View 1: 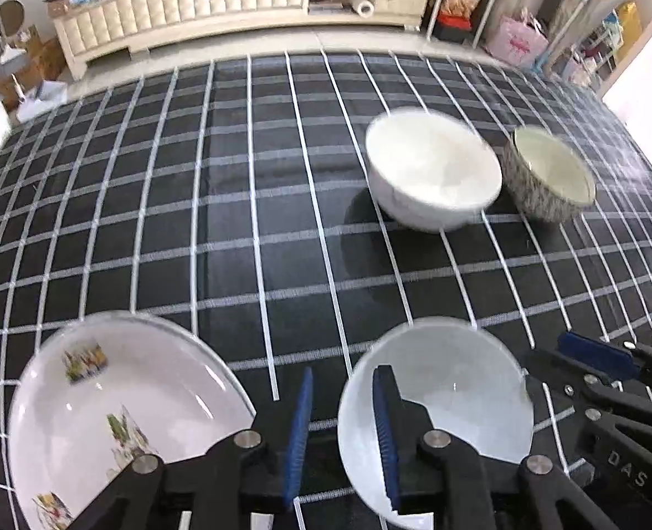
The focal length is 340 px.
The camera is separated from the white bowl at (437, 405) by 0.196 m.
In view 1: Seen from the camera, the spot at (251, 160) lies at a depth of 0.300 m.
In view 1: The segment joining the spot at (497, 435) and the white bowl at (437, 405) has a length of 0.044 m.
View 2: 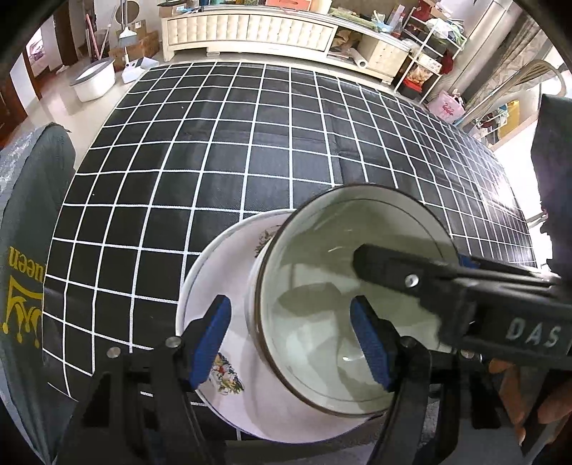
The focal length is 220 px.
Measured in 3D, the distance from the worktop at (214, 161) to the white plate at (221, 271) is 0.144 m.
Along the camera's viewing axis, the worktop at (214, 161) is 0.230 m out.
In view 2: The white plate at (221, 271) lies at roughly 0.148 m from the camera.
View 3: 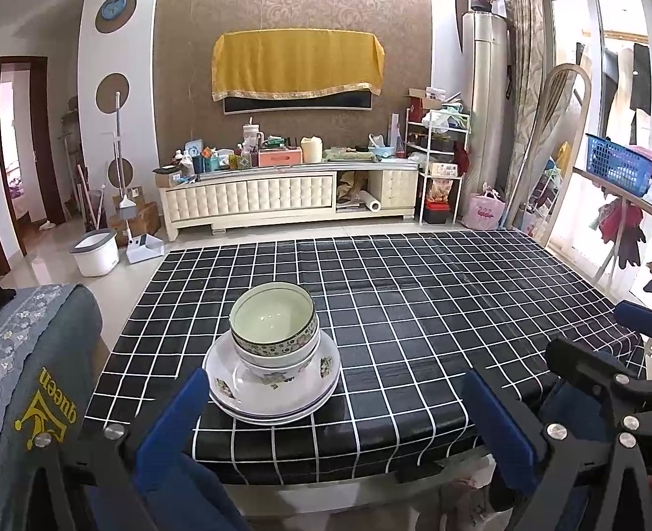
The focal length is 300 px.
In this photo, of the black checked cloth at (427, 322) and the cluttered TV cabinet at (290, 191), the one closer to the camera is the black checked cloth.
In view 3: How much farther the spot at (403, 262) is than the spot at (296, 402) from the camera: 0.365 m.
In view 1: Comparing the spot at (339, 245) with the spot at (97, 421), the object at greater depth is the spot at (339, 245).
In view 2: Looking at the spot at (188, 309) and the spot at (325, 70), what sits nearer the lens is the spot at (188, 309).
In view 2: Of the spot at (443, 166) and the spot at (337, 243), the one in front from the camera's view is the spot at (337, 243).
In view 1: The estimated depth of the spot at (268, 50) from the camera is 1.198 m.
